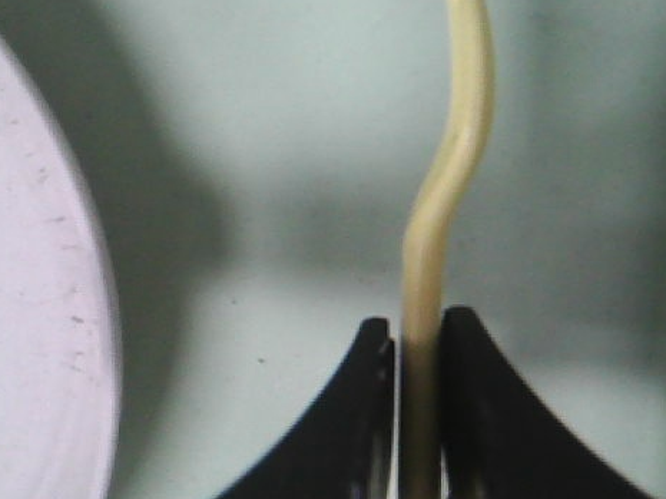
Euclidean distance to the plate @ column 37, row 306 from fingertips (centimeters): 9.1
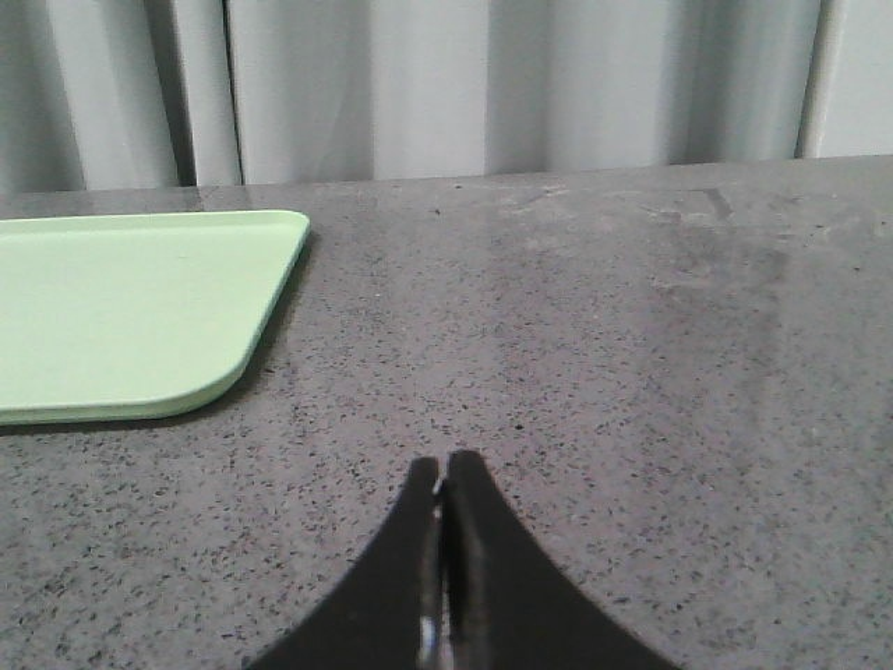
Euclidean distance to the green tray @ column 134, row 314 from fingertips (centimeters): 32.2
